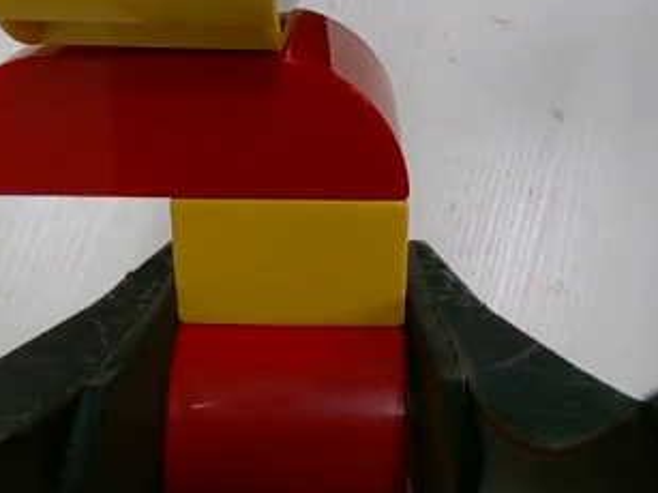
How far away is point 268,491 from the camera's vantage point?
111mm

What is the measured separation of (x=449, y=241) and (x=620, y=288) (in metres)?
0.091

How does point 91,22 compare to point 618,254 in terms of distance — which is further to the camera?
point 618,254

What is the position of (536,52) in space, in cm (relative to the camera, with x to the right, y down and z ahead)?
(10.4, -9.7, 41.2)

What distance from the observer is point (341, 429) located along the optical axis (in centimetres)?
11.0

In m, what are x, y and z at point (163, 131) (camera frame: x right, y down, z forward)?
(-0.020, -0.014, 0.101)

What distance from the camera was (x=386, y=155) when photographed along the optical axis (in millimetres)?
105

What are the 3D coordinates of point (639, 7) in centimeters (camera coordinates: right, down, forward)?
(16.4, -12.6, 43.0)

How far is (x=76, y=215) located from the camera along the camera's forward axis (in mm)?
353

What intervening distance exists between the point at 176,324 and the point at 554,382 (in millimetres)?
56

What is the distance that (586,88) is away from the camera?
41.7 cm

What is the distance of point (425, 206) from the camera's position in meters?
0.390

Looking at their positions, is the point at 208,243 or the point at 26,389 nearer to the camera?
the point at 26,389

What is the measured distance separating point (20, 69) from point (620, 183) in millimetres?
368

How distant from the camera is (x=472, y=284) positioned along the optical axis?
39.3cm

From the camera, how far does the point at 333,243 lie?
4.38 inches

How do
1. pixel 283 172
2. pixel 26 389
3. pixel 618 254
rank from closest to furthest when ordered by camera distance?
pixel 26 389
pixel 283 172
pixel 618 254

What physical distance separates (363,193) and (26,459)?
0.056 metres

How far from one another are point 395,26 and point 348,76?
305 mm

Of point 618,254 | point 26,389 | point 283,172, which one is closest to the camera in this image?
point 26,389

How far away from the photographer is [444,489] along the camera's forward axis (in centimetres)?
8.1

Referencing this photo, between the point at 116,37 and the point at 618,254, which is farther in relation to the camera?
the point at 618,254

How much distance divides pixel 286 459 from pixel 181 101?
1.87 inches
